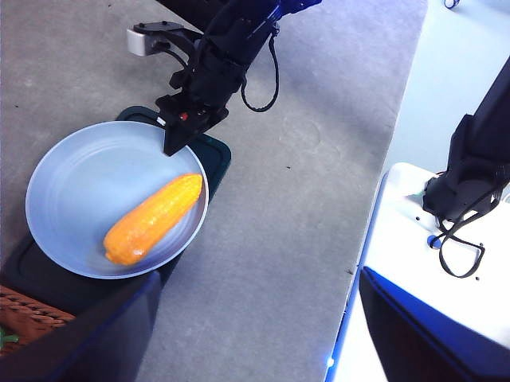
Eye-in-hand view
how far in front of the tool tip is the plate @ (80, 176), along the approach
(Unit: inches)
12.8 inches from the fingertips.
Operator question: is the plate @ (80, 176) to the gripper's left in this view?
yep
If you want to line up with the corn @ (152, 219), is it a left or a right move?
Should be left.
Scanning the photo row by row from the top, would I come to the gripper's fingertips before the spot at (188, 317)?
Yep.
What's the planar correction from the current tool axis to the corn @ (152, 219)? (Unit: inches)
The gripper should go 4.8 inches left and 3.9 inches down.
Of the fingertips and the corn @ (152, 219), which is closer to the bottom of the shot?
The fingertips are nearer the bottom of the shot than the corn @ (152, 219).
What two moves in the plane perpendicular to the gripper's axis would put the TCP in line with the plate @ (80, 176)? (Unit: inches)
Go 8.8 inches left and 2.7 inches down.
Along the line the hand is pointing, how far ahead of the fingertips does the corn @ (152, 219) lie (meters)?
Roughly 0.261 meters.
